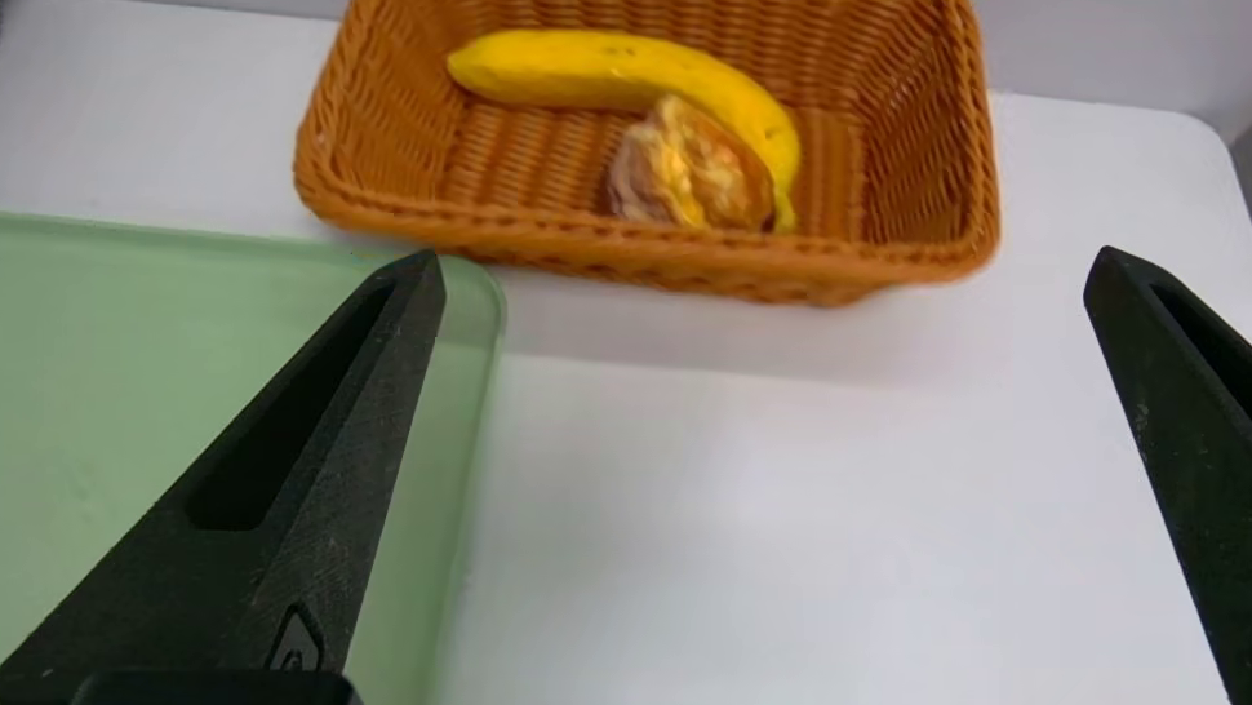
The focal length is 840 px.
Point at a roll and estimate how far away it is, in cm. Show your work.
Location: (688, 181)
Endpoints: (616, 152), (764, 174)
Apparent size = √((764 − 616)² + (174 − 152)²) = 150 px
Physical size ≈ 6.8 cm
Depth = focal length × physical size / apparent size = 840 × 6.8 / 150 = 38.1 cm
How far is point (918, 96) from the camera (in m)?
0.42
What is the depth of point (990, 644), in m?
0.35
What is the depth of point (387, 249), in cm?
42.3
